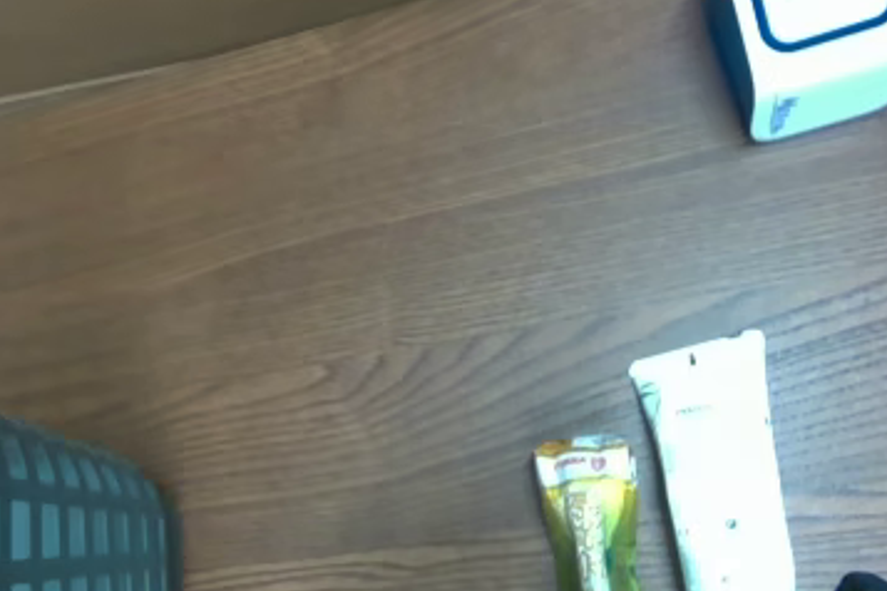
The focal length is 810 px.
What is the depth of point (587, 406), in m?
0.486
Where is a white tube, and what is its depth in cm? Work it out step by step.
Location: (699, 383)
Endpoints: (683, 555), (789, 541)
Size in pixels = sqrt((789 - 683)**2 + (555 - 541)**2) = 107 px
Physical size ~ 5.4 cm
Depth = focal length * physical size / size in pixels = 810 * 5.4 / 107 = 40.9 cm
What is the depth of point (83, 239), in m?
0.610
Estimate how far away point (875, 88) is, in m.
0.455
